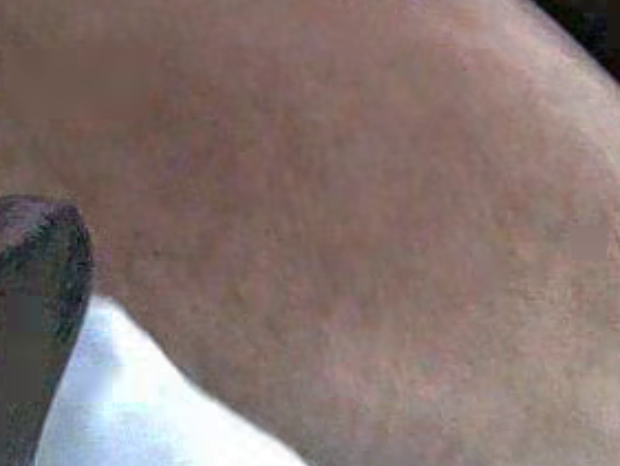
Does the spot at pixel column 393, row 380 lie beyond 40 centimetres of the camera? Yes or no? No
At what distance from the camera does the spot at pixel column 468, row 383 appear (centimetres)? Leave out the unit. 32.0
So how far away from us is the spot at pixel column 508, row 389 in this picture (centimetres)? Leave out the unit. 32.7
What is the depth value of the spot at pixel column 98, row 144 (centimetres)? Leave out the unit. 30.3
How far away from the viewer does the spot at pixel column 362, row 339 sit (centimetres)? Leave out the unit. 30.7
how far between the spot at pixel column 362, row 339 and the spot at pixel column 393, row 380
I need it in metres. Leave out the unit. 0.017
